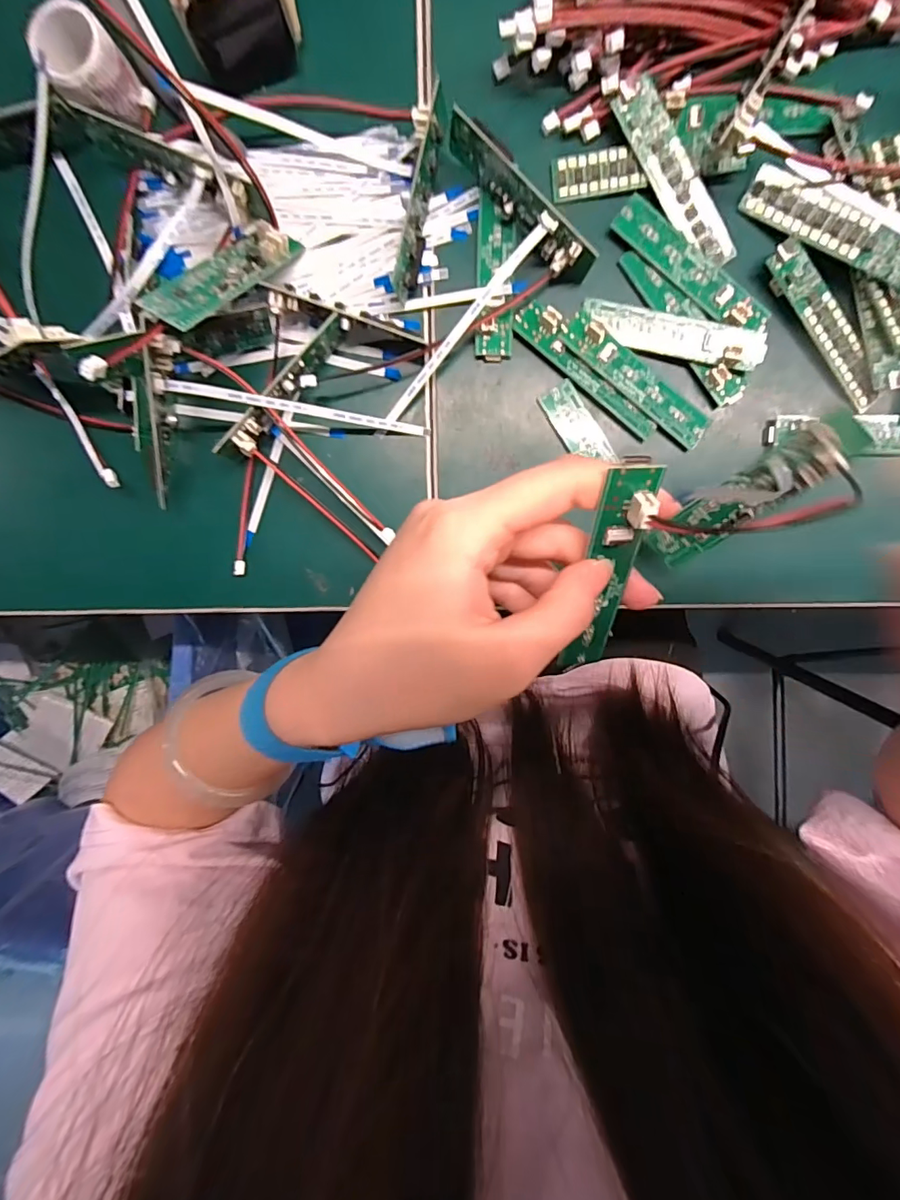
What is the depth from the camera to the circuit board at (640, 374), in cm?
23.0
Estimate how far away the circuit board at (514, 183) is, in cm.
21.5
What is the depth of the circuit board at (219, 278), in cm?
21.0
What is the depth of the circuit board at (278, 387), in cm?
23.1
